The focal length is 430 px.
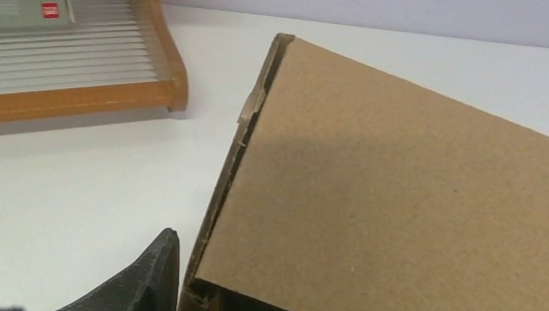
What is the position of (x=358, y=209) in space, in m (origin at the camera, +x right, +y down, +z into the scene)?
(0.014, 0.009, 0.077)

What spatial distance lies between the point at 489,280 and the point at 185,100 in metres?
0.27

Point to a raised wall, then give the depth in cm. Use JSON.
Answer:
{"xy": [414, 196], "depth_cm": 8.1}

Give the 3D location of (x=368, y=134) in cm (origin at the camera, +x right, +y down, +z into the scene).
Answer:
(1.7, -0.4, 8.3)

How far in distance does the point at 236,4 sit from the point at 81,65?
19.5cm

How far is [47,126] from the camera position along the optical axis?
0.980ft

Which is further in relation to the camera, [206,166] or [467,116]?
[206,166]

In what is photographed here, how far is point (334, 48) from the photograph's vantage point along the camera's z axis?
0.47 m

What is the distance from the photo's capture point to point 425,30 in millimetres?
545

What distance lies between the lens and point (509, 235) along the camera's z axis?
8.3 centimetres

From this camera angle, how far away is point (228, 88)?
382 mm

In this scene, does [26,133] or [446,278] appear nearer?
[446,278]

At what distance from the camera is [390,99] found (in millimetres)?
88

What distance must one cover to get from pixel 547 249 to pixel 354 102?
0.04 m

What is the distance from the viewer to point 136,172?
295mm

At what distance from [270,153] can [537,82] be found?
1.786 ft

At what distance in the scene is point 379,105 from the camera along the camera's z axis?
0.09m

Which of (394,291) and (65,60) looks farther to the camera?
(65,60)
